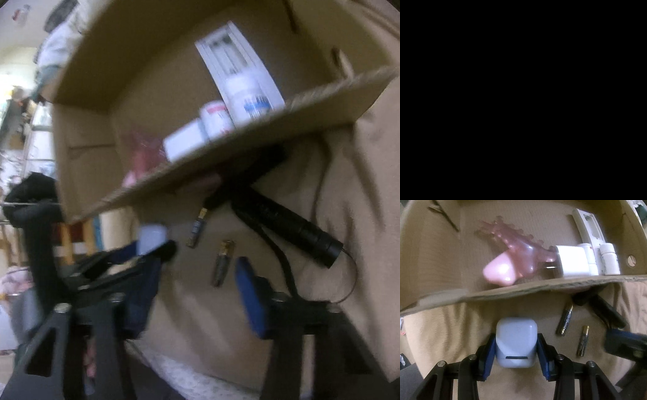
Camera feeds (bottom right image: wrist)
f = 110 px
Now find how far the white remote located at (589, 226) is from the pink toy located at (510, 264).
Roughly 0.151 m
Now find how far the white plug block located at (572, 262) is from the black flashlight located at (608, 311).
Roughly 0.093 m
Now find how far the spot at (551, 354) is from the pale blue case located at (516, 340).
Roughly 0.037 m
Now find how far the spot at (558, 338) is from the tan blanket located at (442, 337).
Roughly 0.145 m
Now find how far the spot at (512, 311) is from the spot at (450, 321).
Roughly 0.077 m
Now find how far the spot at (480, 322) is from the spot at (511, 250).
Roughly 0.087 m
